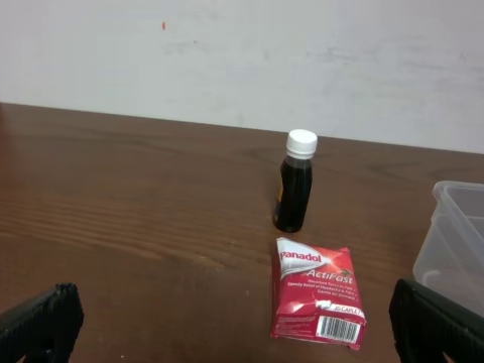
<question>Placing a thin print of this photo face up on a lightbox and looking down, which side would the container located at (x=482, y=261) appear on: right or left?</question>
<answer>right</answer>
<question>With the camera's leftward direction counted as positive, is the sideways correction the gripper needs to line up with the bottle located at (x=289, y=211) positive or negative?</question>
<answer>negative</answer>
